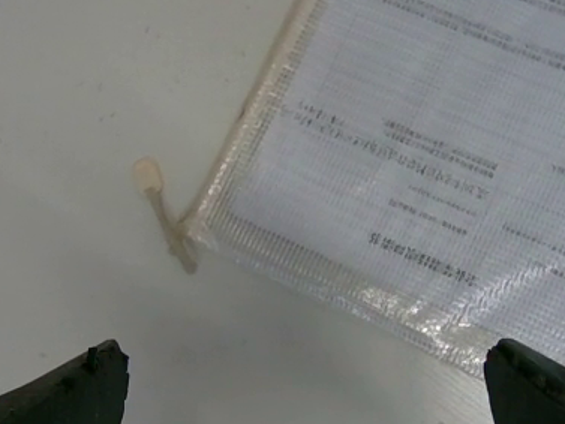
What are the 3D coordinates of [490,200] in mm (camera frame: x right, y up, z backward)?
(109, 6, -306)

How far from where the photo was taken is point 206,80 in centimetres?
34.3

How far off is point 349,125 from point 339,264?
0.251 feet

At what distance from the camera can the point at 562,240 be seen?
296 mm

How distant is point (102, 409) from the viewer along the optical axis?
0.424ft

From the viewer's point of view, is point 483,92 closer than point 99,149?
Yes

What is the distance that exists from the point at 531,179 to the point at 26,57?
0.298 m

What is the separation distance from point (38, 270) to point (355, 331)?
0.182m

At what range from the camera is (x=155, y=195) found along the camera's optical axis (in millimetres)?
335

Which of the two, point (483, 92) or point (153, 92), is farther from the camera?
point (153, 92)

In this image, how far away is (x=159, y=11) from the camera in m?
0.356

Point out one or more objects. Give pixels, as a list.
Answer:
- clear pouch [499, 122]

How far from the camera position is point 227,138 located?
0.335 m

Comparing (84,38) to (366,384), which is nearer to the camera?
(366,384)

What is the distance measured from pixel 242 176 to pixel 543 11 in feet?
0.611

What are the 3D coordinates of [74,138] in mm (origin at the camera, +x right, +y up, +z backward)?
(-120, 42, -349)

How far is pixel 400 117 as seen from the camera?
321 millimetres

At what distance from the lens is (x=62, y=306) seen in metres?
0.331
